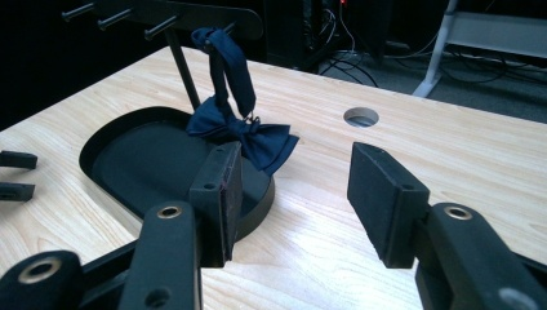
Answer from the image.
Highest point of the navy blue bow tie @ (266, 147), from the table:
7.1 in
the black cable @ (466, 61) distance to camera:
67.0 in
